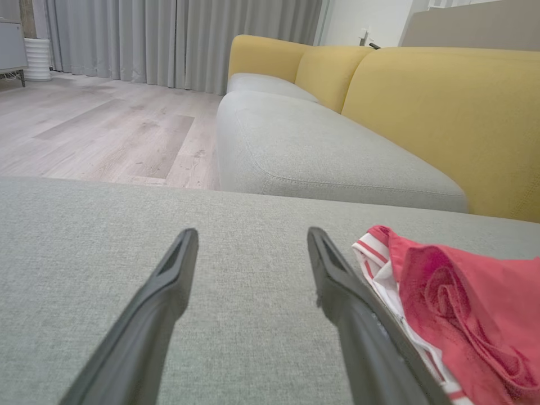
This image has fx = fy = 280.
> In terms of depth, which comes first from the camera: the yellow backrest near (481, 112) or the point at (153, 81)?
the yellow backrest near (481, 112)
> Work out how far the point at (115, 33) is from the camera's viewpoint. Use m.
about 2.973 m
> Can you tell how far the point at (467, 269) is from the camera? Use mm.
about 172 mm
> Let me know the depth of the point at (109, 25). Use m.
about 2.931 m
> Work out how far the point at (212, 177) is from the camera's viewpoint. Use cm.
about 126.7 cm
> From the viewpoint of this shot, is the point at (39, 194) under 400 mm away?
yes
